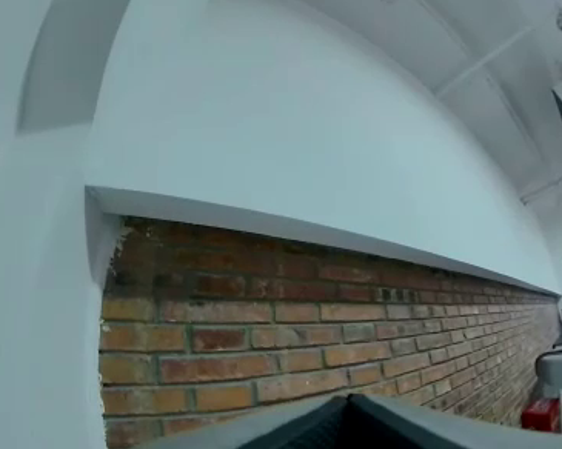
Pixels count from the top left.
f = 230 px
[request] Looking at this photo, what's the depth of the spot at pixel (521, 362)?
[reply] 816 mm
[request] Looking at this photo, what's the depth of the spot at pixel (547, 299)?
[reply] 1738 mm
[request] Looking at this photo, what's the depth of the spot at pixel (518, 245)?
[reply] 1227 mm
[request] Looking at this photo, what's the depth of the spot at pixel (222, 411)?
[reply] 367 mm
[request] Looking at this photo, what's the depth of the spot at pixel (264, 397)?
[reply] 403 mm
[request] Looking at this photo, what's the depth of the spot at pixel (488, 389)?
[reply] 605 mm
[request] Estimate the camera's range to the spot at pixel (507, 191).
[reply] 1811 mm
